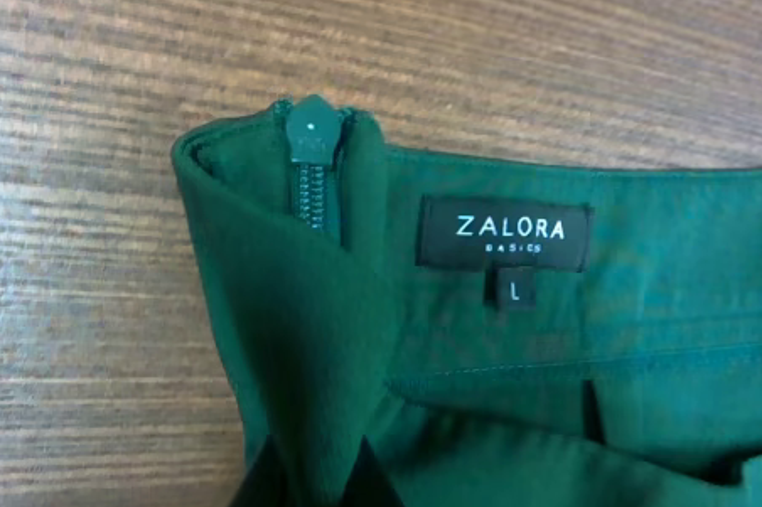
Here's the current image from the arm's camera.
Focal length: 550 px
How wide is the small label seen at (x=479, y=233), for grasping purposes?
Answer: roughly 1.5 cm
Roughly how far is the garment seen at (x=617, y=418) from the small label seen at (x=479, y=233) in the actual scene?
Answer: roughly 6.5 cm
